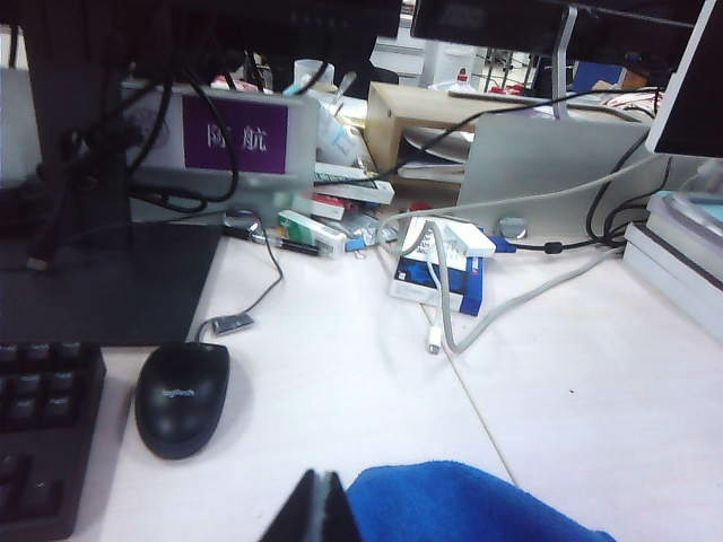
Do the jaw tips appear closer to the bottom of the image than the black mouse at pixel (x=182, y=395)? Yes.
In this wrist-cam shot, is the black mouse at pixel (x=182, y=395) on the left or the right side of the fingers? Left!
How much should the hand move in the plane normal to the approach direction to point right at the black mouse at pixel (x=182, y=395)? The in-plane displacement from the gripper axis to the black mouse at pixel (x=182, y=395) amounts to 4.8 in to the left and 6.4 in down.
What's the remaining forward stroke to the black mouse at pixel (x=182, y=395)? The black mouse at pixel (x=182, y=395) is 7.8 in ahead.
